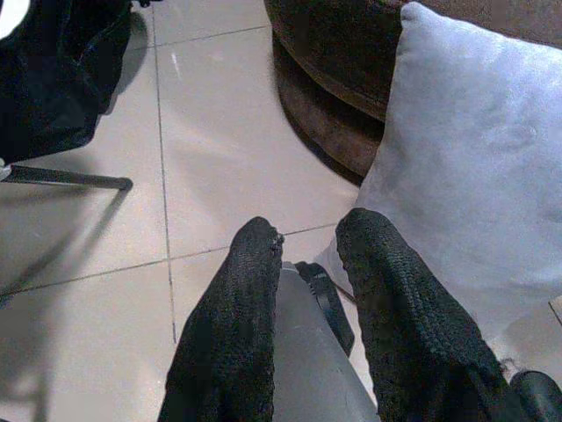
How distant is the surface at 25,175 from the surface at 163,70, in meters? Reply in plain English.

A string stretched from the surface at 163,70 to the surface at 25,175 would measure 0.473 m.

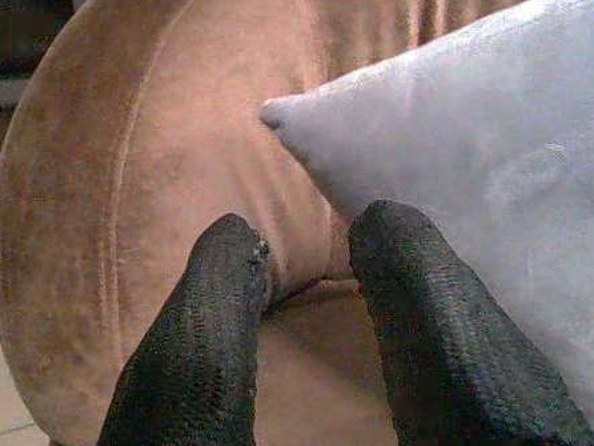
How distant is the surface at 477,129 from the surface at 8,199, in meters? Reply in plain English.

A string stretched from the surface at 8,199 to the surface at 477,129 would measure 0.269 m.

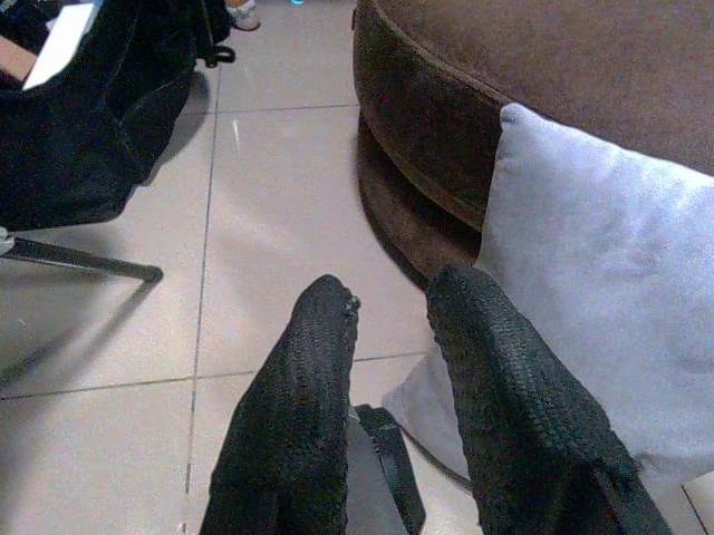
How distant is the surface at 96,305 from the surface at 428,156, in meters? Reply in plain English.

A string stretched from the surface at 428,156 to the surface at 96,305 would measure 0.515 m.

